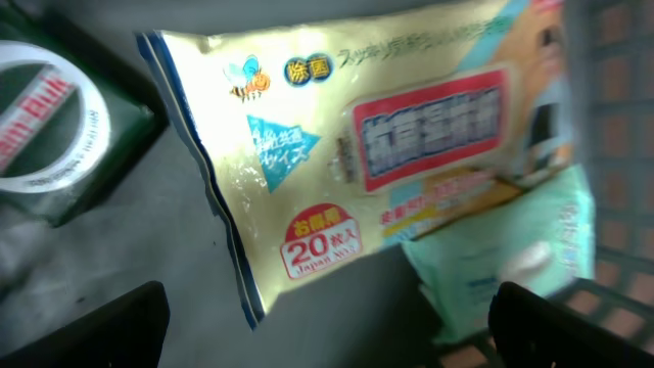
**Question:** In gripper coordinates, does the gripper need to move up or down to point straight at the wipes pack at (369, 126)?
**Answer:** Up

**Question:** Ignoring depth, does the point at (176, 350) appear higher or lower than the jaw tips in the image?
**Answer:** Lower

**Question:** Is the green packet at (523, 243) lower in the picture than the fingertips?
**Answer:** No

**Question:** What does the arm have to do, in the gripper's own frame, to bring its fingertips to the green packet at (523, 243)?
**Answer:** Right 11.6 cm / down 4.6 cm / forward 9.0 cm

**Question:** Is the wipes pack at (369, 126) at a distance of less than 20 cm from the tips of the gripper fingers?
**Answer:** Yes

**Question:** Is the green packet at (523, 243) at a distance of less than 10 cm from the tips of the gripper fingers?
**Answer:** No

